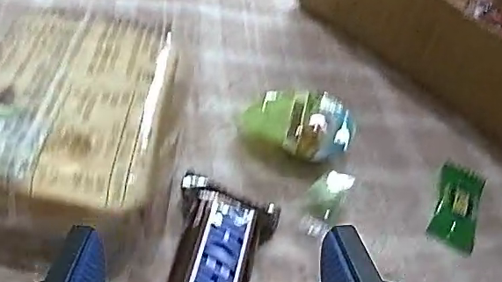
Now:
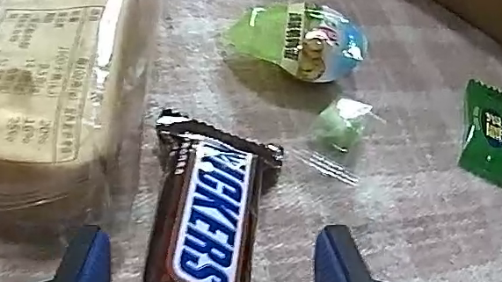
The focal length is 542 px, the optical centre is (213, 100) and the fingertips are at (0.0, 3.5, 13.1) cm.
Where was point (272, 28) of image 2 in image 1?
[279, 113]
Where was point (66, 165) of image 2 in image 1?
[114, 211]
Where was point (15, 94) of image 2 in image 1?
[78, 153]
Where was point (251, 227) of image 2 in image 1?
[248, 268]
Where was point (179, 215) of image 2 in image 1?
[194, 253]
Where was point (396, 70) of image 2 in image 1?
[382, 151]
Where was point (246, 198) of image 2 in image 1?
[246, 245]
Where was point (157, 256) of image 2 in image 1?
out of view
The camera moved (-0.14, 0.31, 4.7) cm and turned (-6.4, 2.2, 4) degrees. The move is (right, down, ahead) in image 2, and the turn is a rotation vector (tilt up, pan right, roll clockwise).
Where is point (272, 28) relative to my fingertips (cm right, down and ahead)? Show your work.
Same point in image 1: (279, 113)
Lens distortion: small
With the camera's turn undone = (279, 113) rotated by (6.4, -2.2, -4) degrees = (257, 49)
Shift in y = 49 - 28 = 21 px
Pixels from centre = 49 - 100 = -51 px
Depth = (focal length · move down - pixels from centre · move ahead) / shift = (542 · 0.31 - (-51) · 4.7) / 21 = (168.02 - (-239.7)) / 21 = 407.72 / 21 = 19.4 cm
Right of the camera = (x - centre x) · depth / focal length = (272 - 213) · 19.4 / 542 = 2.1 cm
Down from the camera = (y - centre y) · depth / focal length = (28 - 100) · 19.4 / 542 = -2.6 cm
From the fingertips = (right, down, depth) - fingertips = (2.1, -2.6, 19.4) - (0.0, 3.5, 13.1) = (2.1, -6.1, 6.3) cm
Between the fingers? no
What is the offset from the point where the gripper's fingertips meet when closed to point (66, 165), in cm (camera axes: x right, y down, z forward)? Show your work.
Same point in image 1: (114, 211)
Lens distortion: small
With the camera's turn undone = (114, 211) rotated by (6.4, -2.2, -4) degrees = (100, 157)
Shift in x = 100 - 66 = 34 px
Pixels from centre = 100 - 213 = -113 px
Depth = (focal length · move right - pixels from centre · move ahead) / shift = (542 · (-0.14) - (-113) · 4.7) / 34 = (-75.88 - (-531.1)) / 34 = 455.22 / 34 = 13.4 cm
Right of the camera = (x - centre x) · depth / focal length = (66 - 213) · 13.4 / 542 = -3.6 cm
Down from the camera = (y - centre y) · depth / focal length = (165 - 100) · 13.4 / 542 = 1.6 cm
From the fingertips = (right, down, depth) - fingertips = (-3.6, 1.6, 13.4) - (0.0, 3.5, 13.1) = (-3.6, -1.9, 0.3) cm
Between the fingers? maybe
